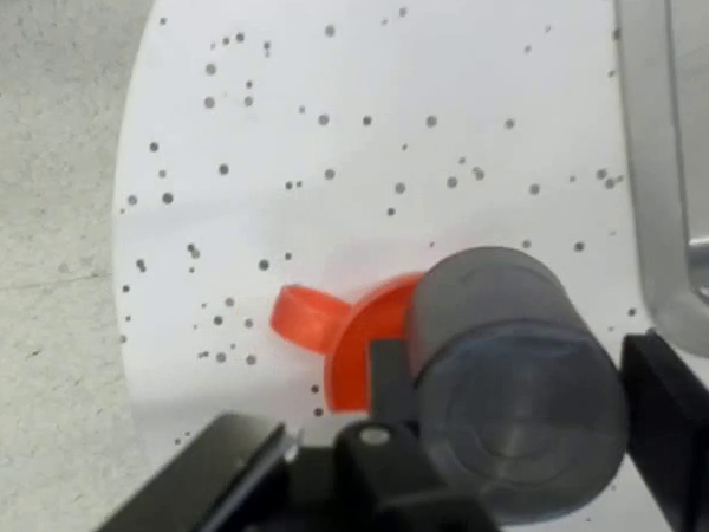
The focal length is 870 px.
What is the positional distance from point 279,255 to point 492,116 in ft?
0.249

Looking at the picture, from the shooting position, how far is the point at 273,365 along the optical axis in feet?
0.887

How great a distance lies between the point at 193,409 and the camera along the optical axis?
0.274 m

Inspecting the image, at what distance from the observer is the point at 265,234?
0.864ft

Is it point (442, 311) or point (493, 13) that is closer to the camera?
point (442, 311)

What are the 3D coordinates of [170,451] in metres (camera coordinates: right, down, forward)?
(-0.058, 0.059, 0.276)

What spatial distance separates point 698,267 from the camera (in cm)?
29.7

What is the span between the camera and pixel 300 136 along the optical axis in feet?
0.849

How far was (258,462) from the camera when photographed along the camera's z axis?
0.371 feet

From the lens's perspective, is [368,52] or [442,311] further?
[368,52]

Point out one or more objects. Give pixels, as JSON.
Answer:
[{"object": "cup", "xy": [351, 352]}]

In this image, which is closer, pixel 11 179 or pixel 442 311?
pixel 442 311

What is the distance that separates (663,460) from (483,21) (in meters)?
0.153

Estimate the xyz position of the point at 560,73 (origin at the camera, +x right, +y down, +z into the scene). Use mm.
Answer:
(60, -56, 254)

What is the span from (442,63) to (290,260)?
0.074 m

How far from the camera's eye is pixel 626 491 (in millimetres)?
273

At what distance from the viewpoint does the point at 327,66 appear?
256mm

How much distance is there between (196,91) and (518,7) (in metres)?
0.097
